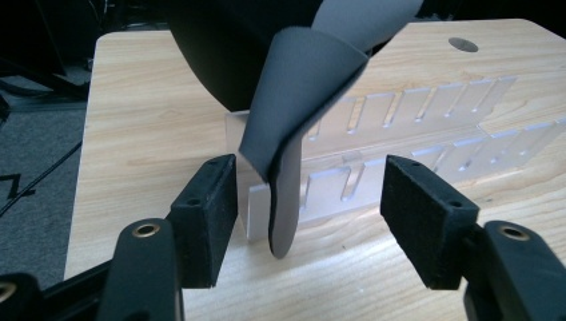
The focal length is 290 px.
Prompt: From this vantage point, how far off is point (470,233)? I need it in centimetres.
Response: 7.2 centimetres

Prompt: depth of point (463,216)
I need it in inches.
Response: 2.8 inches

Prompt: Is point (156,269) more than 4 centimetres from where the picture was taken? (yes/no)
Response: Yes

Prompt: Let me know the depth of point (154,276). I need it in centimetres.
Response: 5.4 centimetres

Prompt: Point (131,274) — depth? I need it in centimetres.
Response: 5.5 centimetres

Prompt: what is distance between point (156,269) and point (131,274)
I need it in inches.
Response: 0.2 inches

